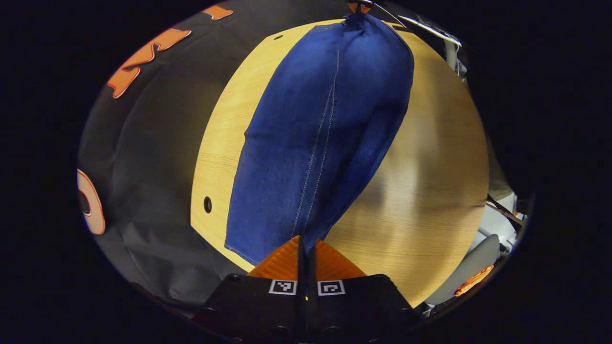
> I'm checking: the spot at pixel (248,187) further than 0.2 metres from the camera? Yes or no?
Yes
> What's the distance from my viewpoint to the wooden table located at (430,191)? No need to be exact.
15 centimetres
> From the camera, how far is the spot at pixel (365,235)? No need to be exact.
18 centimetres
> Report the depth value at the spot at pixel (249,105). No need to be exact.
35 centimetres
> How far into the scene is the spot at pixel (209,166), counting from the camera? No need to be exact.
39 centimetres
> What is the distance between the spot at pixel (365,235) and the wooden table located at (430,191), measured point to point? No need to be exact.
11 centimetres
